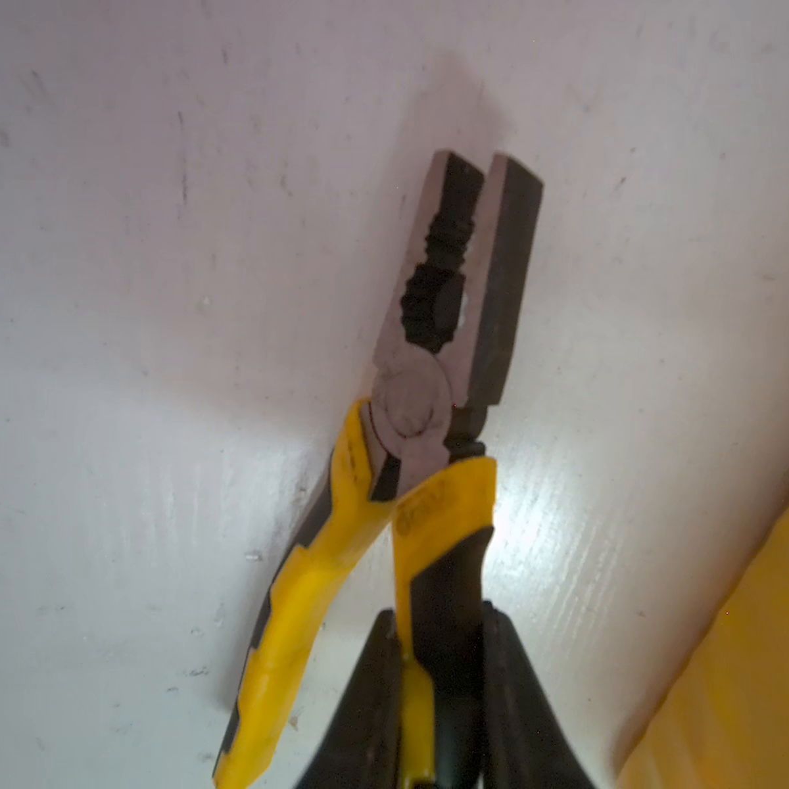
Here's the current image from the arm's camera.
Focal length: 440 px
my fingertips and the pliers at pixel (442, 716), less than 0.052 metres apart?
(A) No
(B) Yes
(B) Yes
